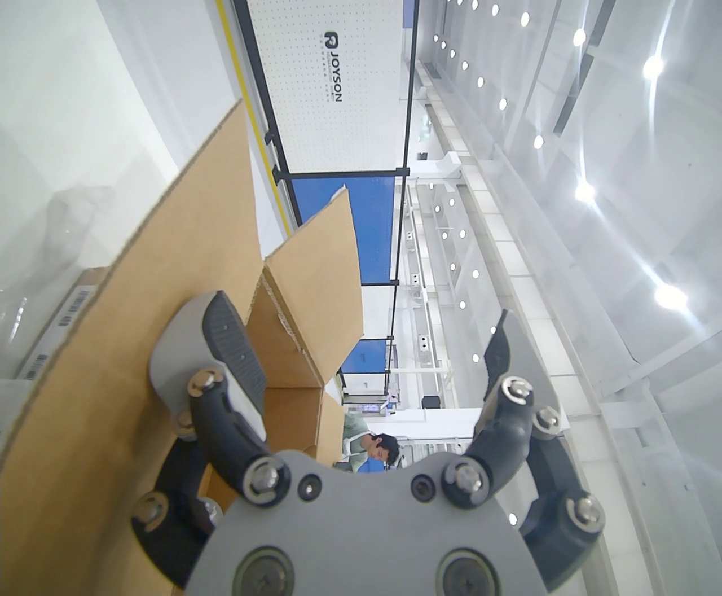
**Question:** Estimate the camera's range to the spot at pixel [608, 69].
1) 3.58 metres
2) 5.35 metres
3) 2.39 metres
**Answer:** 2

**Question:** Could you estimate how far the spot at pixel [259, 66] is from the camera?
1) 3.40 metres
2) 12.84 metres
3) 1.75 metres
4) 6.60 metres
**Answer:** 3

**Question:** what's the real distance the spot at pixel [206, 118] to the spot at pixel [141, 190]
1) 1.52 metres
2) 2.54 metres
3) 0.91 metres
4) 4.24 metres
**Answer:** 1

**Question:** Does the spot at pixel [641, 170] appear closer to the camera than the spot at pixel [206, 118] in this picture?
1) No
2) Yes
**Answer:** 1

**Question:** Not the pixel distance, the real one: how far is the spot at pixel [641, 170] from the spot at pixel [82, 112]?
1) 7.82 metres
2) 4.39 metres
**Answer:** 1

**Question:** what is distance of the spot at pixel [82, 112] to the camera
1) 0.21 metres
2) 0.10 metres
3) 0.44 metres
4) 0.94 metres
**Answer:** 1

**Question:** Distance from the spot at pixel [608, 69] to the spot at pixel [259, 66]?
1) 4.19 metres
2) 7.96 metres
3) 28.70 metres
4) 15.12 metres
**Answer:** 2

